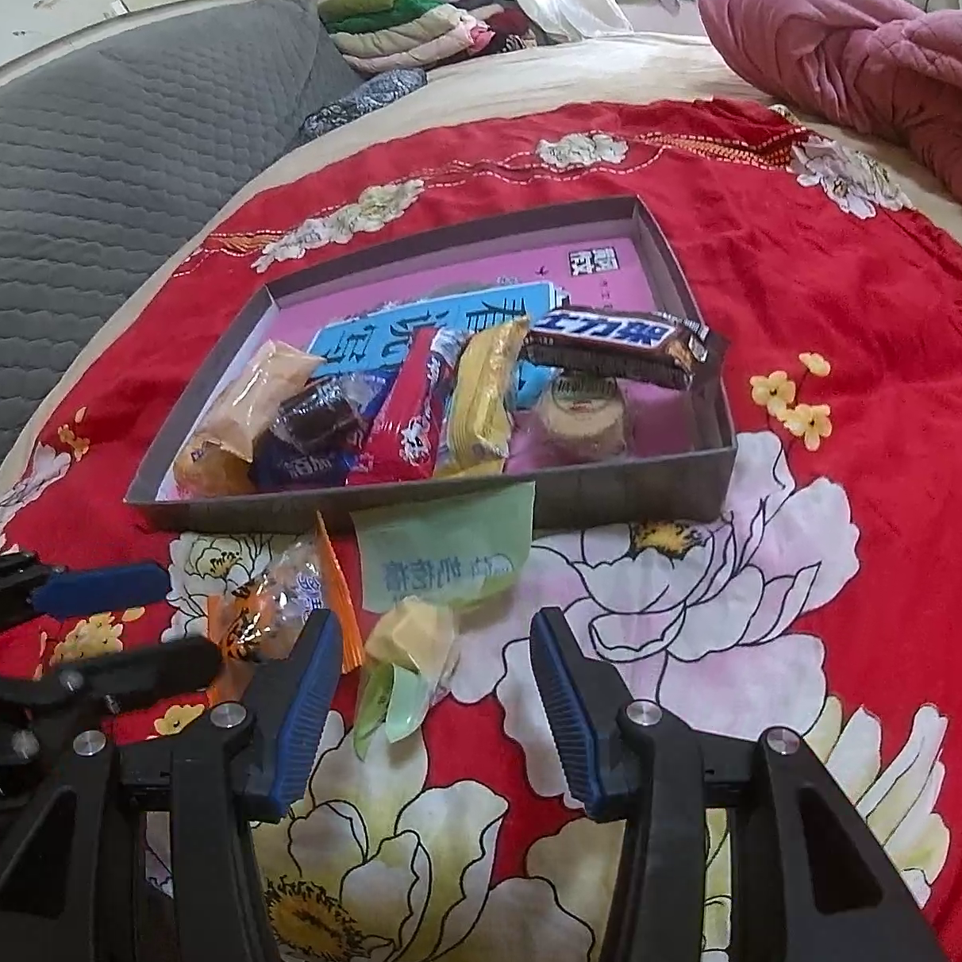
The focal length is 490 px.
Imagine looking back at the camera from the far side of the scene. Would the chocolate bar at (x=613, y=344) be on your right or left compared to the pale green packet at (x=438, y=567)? Left
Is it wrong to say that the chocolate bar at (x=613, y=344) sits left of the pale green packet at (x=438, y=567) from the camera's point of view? Yes
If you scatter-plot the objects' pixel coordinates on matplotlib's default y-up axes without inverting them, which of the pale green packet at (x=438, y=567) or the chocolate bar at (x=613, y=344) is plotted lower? The chocolate bar
